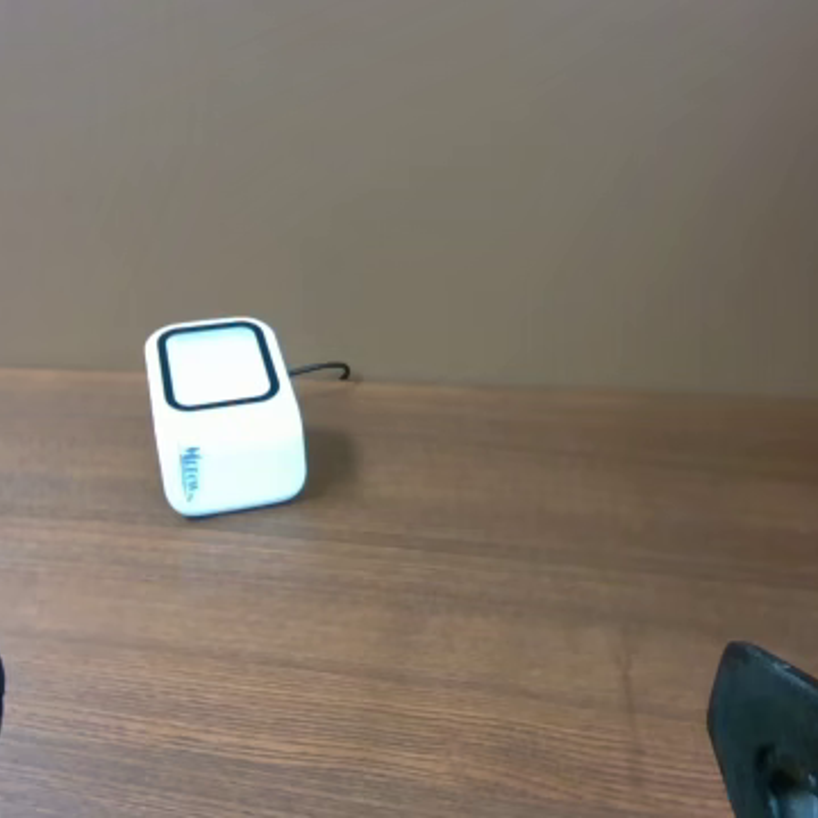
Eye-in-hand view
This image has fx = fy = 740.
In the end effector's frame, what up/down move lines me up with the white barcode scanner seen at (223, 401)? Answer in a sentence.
For the arm to point straight at the white barcode scanner seen at (223, 401), its up/down shift in the gripper's own frame is 116 mm down.

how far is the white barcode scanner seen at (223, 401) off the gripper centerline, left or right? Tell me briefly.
For the white barcode scanner seen at (223, 401): 85 mm left.

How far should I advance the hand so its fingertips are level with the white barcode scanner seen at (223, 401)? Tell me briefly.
Roughly 348 mm ahead of the tips.

